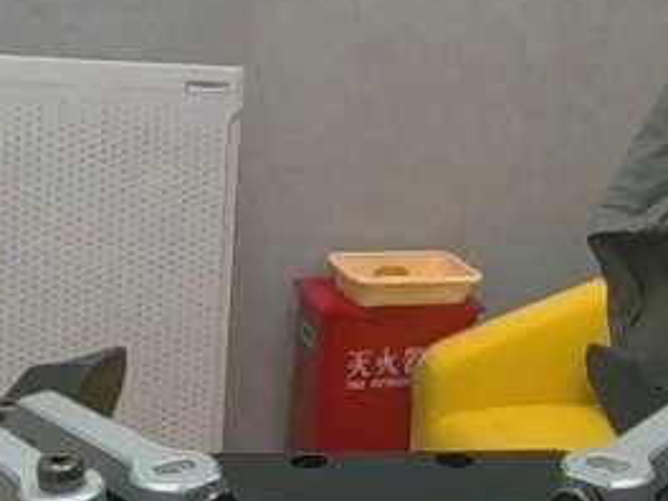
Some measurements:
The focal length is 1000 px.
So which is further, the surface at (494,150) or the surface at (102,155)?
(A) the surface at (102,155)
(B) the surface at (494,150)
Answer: B
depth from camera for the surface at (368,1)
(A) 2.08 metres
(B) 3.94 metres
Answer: A
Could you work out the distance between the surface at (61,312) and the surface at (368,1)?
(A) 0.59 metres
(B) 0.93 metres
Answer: B
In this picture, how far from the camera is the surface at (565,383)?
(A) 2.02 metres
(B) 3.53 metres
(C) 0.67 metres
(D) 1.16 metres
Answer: A
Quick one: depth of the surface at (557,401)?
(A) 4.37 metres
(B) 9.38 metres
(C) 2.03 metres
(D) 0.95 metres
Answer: C
